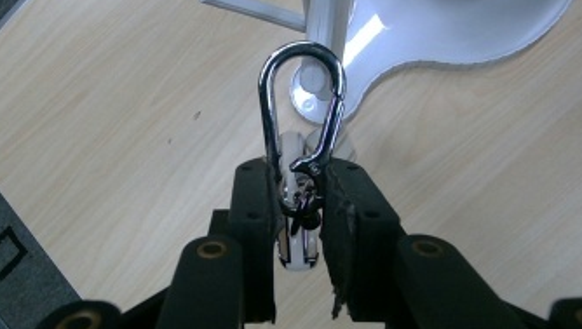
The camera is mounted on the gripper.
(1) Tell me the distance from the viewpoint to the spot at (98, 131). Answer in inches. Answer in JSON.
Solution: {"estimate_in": 13.1}
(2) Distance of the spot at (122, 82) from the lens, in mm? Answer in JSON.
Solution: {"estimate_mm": 334}
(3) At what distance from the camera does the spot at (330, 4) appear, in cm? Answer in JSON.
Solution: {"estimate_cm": 12.4}
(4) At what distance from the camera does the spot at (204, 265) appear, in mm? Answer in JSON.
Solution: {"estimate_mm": 65}
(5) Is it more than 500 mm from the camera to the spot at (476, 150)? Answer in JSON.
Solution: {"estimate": false}
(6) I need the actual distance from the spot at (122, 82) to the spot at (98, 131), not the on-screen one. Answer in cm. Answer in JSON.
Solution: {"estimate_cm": 5.0}
